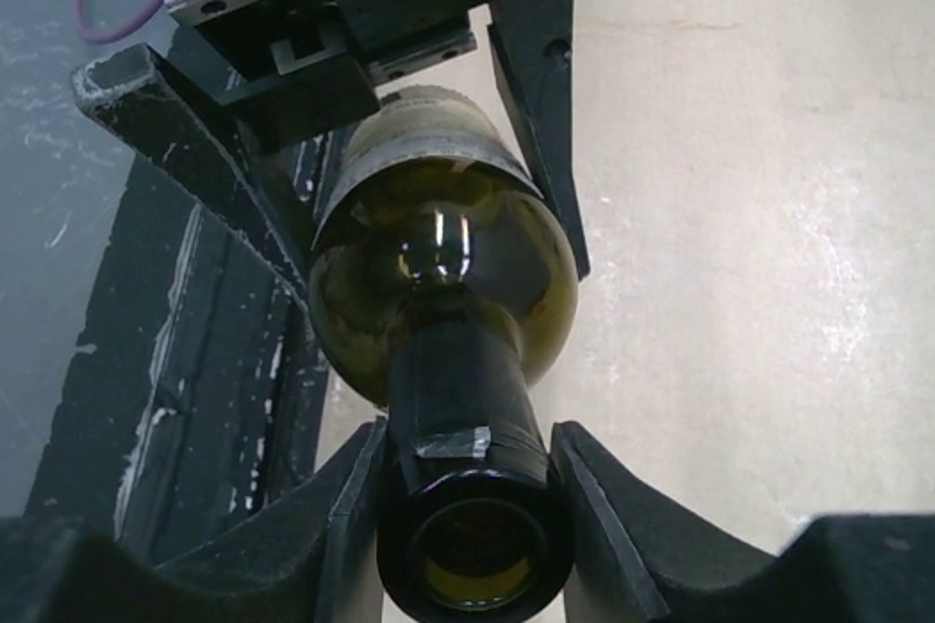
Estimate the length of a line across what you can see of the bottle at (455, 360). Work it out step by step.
Actual size: about 5.6 cm
Opposite edges: (328, 357), (549, 363)
Size in the image = sqrt((549 - 328)^2 + (363 - 357)^2) = 221 px
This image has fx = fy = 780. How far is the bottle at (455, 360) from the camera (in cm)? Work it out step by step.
Depth = focal length * actual size / size in the image = 780 * 5.6 / 221 = 19.8 cm
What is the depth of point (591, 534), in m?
0.106
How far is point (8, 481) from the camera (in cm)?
38.0
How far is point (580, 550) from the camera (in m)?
0.119
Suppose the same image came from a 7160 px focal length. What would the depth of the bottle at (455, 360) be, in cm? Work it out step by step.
Depth = focal length * actual size / size in the image = 7160 * 5.6 / 221 = 181.4 cm
